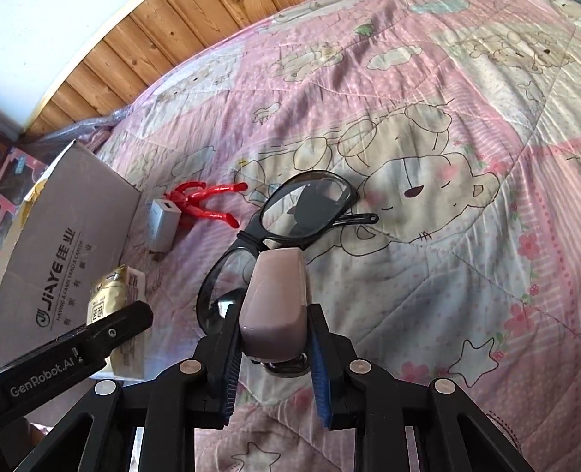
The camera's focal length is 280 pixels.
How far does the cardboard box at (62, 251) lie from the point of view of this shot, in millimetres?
It's 219 millimetres away.
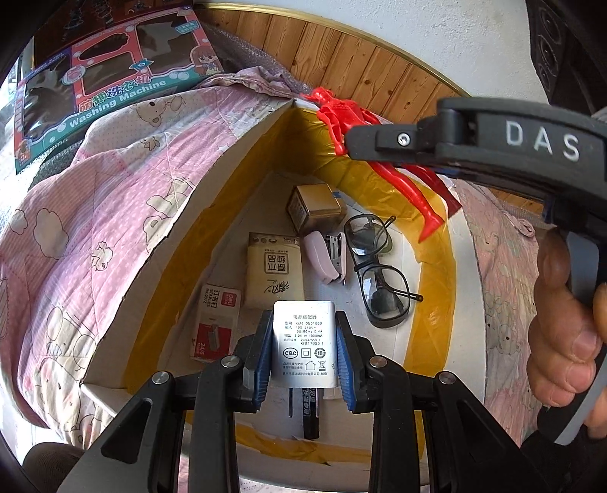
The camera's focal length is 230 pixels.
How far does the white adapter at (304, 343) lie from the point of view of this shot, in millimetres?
It's 100 millimetres away.
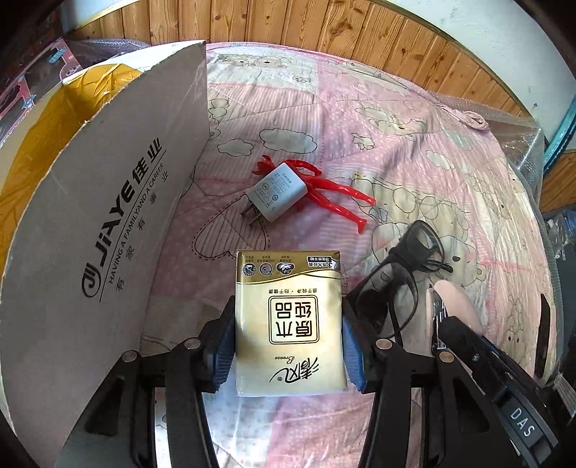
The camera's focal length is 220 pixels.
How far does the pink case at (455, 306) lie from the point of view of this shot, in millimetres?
It's 120 millimetres away.
